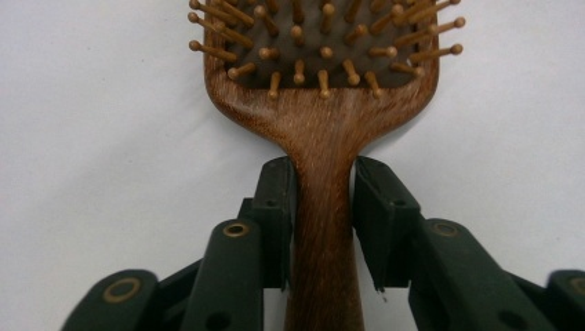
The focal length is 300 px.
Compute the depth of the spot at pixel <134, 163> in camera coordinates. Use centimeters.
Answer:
roughly 11.3 centimeters
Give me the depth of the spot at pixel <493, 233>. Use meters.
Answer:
roughly 0.108 meters
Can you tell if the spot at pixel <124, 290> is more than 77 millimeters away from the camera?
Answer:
no
